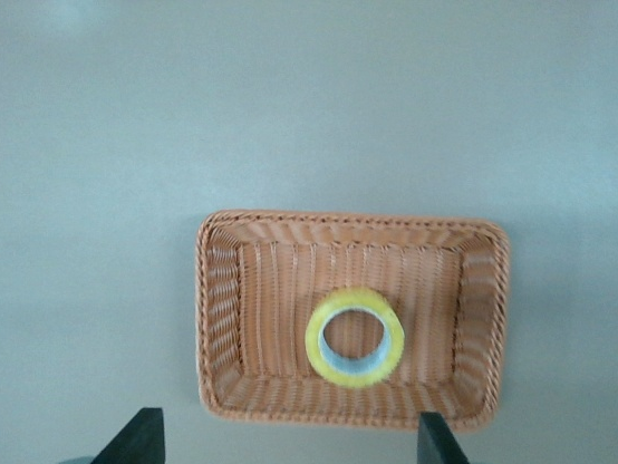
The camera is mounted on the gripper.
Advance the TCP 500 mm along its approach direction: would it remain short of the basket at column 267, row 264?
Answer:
Nope.
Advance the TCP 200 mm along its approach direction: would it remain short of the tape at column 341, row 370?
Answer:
Yep.
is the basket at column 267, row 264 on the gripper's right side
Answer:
Nope.
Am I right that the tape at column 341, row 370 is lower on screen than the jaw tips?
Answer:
Nope.
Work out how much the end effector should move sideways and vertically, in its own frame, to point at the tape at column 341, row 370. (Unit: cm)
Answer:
3.7 right / 8.4 down
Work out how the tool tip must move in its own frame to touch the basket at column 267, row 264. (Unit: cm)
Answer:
5.5 left / 3.9 up / 37.9 forward
